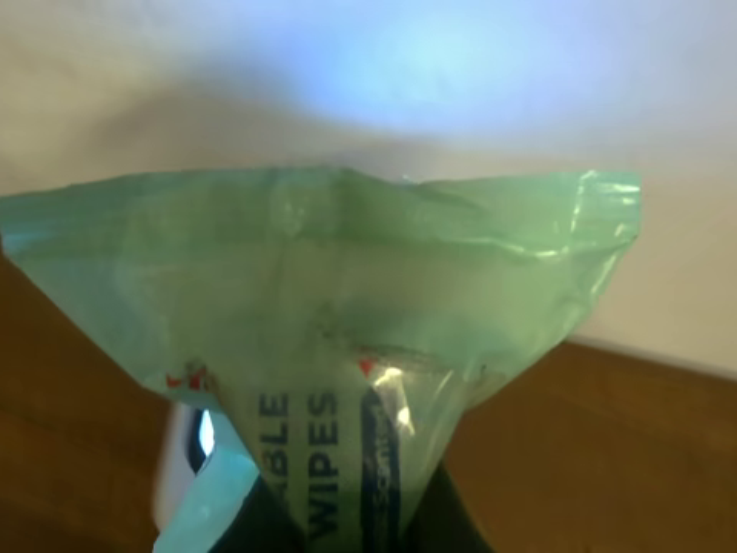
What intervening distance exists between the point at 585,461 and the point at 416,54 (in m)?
0.184

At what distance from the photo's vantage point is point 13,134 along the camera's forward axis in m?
0.245

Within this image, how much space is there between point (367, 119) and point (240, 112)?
0.169 feet

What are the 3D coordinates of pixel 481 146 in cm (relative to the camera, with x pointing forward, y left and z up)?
(17.2, -3.8, 4.4)

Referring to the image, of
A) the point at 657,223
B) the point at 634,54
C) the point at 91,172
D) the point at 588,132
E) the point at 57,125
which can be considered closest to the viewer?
the point at 634,54

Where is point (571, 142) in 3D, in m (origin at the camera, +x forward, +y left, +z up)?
(0.160, -0.064, 0.043)

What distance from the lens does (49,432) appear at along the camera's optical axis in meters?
0.231

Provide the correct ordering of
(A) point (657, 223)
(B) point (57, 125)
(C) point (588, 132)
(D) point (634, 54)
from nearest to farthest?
(D) point (634, 54) → (C) point (588, 132) → (A) point (657, 223) → (B) point (57, 125)

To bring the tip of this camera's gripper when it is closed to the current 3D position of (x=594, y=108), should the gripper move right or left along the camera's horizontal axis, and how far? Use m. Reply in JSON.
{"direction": "right", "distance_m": 0.070}

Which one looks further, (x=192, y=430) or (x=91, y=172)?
(x=91, y=172)

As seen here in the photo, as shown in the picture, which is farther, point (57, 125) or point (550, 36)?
point (57, 125)

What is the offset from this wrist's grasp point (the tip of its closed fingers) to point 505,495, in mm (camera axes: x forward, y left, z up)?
(120, -63, -59)

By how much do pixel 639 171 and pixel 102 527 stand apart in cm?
25.2

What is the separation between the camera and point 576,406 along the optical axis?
0.773 ft

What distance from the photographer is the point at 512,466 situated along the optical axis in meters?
0.221

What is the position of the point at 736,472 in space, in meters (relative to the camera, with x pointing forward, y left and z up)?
(0.219, -0.158, -0.084)

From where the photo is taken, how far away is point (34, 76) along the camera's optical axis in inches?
8.06

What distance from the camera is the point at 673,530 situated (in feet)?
0.680

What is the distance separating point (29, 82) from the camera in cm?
20.8

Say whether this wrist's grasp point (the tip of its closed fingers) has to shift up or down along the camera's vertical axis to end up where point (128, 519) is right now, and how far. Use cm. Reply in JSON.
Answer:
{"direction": "down", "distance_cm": 7.1}

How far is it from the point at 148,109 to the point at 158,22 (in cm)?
4.4

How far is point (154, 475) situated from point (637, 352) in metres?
0.235

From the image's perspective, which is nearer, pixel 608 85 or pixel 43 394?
pixel 608 85

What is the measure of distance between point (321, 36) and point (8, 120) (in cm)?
18.3

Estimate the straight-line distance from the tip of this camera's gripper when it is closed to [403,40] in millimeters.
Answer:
118

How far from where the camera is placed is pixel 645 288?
0.681ft

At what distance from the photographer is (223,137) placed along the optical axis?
0.204 meters
